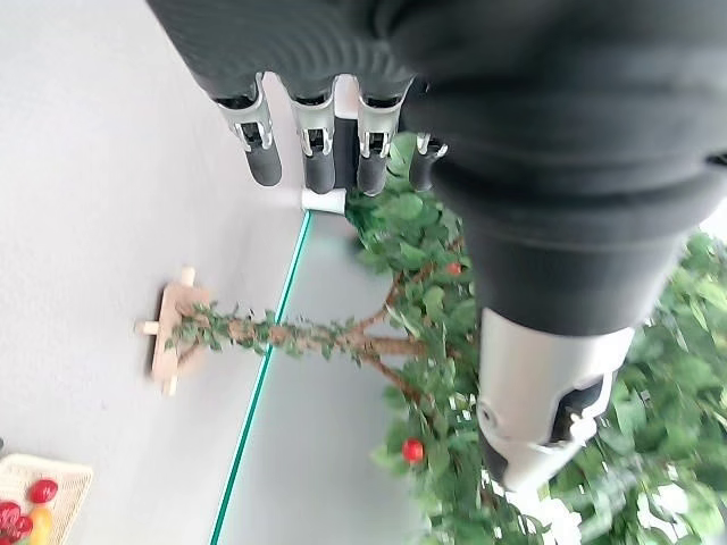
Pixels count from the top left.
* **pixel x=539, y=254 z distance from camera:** 6.8cm
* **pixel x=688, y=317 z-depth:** 55.6cm
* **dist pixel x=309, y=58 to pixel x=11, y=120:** 70.3cm
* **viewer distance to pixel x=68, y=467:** 55.6cm
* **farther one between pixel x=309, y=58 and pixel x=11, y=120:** pixel x=11, y=120
